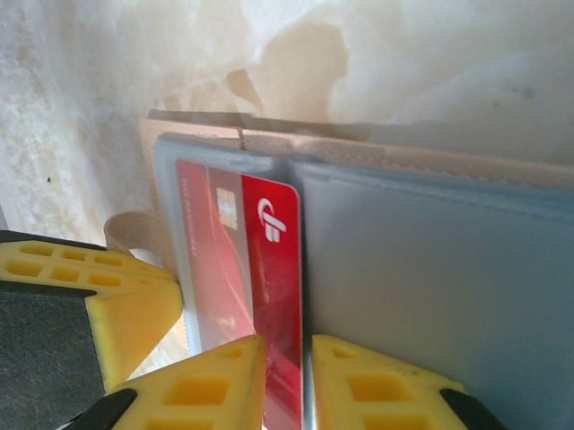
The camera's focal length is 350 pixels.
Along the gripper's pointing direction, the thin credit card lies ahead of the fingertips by 0.018 m.
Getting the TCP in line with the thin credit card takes 0.013 m to the left and 0.031 m up.
